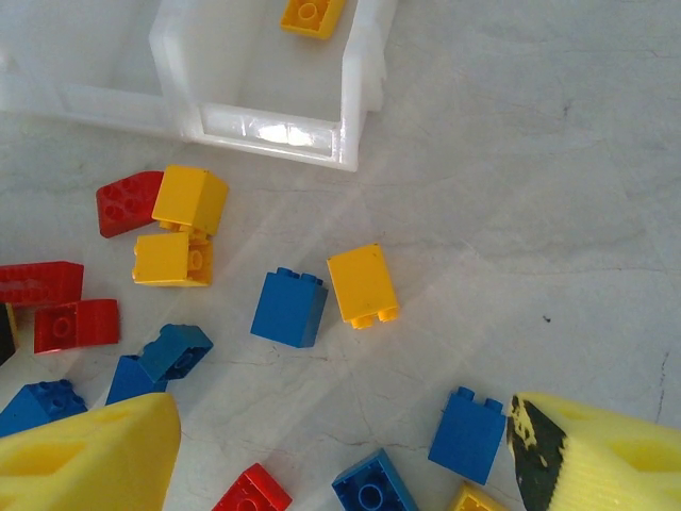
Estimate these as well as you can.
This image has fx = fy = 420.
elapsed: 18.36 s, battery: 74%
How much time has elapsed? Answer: 18.36 seconds have elapsed.
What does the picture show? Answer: Two yellow gripper fingers reach over a grey surface with scattered toy bricks, with a white compartmented tray at the top left.
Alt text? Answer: Red, yellow and blue toy bricks scattered on a grey surface near a white plastic tray.
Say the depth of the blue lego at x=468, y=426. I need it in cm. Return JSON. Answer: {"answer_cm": 22.6}
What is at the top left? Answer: A white plastic tray
